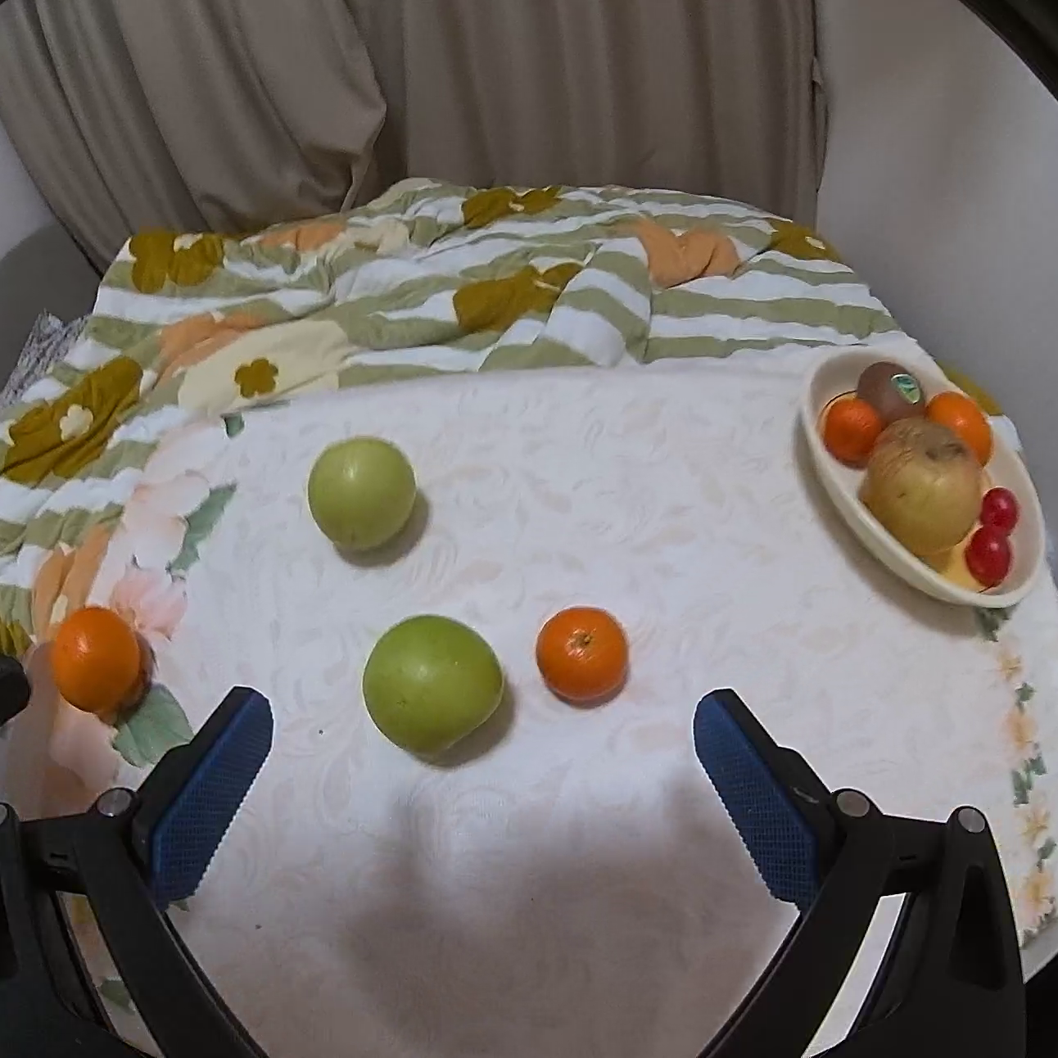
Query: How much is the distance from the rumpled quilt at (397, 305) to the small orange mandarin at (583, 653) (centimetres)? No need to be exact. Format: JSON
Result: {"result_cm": 68}
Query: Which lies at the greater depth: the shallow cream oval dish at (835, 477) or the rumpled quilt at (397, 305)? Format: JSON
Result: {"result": "rumpled quilt"}
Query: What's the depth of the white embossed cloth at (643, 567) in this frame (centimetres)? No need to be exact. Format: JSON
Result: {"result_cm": 23}
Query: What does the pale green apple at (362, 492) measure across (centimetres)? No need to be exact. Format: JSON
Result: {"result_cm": 5}
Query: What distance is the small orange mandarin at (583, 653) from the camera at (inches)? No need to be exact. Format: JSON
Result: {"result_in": 7}
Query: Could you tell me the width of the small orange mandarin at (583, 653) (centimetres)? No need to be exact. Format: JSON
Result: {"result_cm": 4}
